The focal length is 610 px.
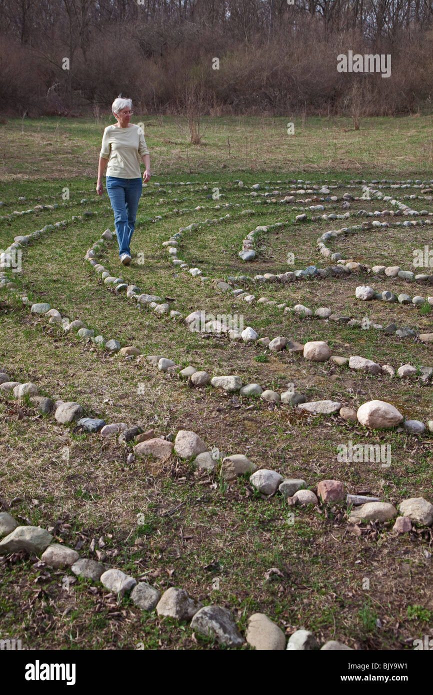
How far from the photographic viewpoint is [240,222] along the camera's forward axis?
34.5 ft

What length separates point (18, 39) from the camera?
3503 centimetres

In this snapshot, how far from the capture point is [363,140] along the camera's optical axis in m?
19.3

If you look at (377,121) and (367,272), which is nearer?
(367,272)

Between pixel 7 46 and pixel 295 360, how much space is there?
27.5 metres

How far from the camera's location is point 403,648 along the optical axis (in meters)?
2.59

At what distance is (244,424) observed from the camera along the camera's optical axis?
4.34 meters

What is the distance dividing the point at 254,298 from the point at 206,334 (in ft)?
3.51

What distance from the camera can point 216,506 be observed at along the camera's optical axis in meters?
3.50

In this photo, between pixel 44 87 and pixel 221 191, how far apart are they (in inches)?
735

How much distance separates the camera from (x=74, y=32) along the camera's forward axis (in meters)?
36.0

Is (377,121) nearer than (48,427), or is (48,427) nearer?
(48,427)

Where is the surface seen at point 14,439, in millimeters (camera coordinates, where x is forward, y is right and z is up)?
(4070, -1352, -617)

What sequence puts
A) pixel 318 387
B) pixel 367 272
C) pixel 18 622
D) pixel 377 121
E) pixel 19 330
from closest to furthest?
pixel 18 622 < pixel 318 387 < pixel 19 330 < pixel 367 272 < pixel 377 121

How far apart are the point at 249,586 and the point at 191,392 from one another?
2062 millimetres

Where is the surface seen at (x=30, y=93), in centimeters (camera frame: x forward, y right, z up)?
(2494, -763, 1042)

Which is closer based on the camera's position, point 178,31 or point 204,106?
point 204,106

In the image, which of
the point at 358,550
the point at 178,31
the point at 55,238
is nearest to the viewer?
the point at 358,550

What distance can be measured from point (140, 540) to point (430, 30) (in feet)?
111

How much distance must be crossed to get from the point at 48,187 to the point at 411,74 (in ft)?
65.2

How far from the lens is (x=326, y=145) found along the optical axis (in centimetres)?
1847

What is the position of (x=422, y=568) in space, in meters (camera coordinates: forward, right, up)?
(3.02, 1.02, -1.09)

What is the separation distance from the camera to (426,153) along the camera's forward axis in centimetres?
1688
